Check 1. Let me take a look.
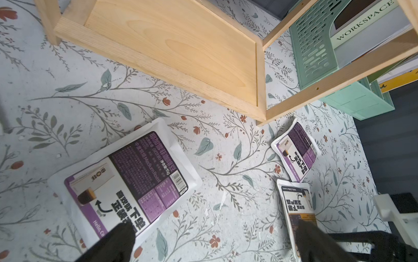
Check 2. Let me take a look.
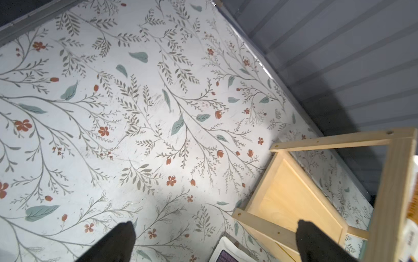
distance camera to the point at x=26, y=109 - 23.6 centimeters
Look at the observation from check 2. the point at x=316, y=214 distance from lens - 39.9 centimeters
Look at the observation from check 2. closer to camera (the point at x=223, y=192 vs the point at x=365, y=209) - The point at x=223, y=192
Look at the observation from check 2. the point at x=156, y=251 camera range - 27.1 centimeters
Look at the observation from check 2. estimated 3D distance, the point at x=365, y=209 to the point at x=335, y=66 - 44.0 centimeters
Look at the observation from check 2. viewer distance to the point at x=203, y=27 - 37.0 centimeters
